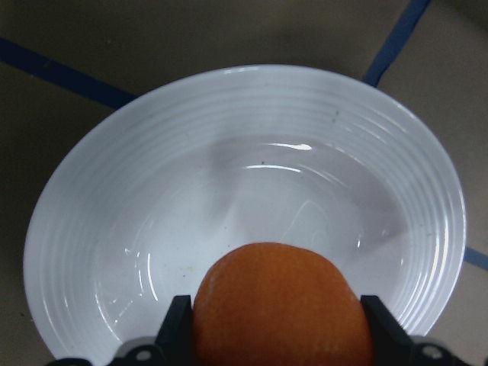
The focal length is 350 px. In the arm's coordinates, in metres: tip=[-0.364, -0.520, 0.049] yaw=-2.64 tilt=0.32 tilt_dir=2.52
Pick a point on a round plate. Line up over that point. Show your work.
Round plate: pixel (223, 160)
Spot straight below the gripper: (253, 243)
Gap right in the image ≈ -0.017 m
Gap up in the image ≈ 0.062 m
Image right, in the arm's axes = (cos(yaw), sin(yaw)) = (cos(-2.64), sin(-2.64)) = (-0.877, -0.481)
Image up, in the arm's axes = (-sin(yaw), cos(yaw)) = (0.481, -0.877)
Move = gap right · image right + gap up · image up = -0.017 · (-0.877, -0.481) + 0.062 · (0.481, -0.877) = (0.045, -0.046) m
Target = tip + move = (-0.364, -0.520) + (0.045, -0.046) = (-0.319, -0.566) m
Length of the move = √(0.045² + (-0.046)²) = 0.064 m
Already lined up (within 0.02 m)? 0.064 ≥ 0.02, so no
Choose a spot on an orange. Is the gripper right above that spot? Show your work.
Orange: pixel (275, 304)
Spot straight below the gripper: (253, 243)
Gap right in the image ≈ -0.006 m, ignoring height (the point only appears right of the landing spot because of the viewpoint)
Gap up in the image ≈ 0.032 m, ignoring height (the point only appears below the landing spot because of the viewpoint)
Image right, in the arm's axes = (cos(yaw), sin(yaw)) = (cos(-2.64), sin(-2.64)) = (-0.877, -0.481)
Image up, in the arm's axes = (-sin(yaw), cos(yaw)) = (0.481, -0.877)
Move = gap right · image right + gap up · image up = -0.006 · (-0.877, -0.481) + 0.032 · (0.481, -0.877) = (0.021, -0.025) m
Target = tip + move = (-0.364, -0.520) + (0.021, -0.025) = (-0.343, -0.545) m
Length of the move = √(0.021² + (-0.025)²) = 0.033 m
Lined up (within 0.02 m)? 0.033 ≥ 0.02, so no
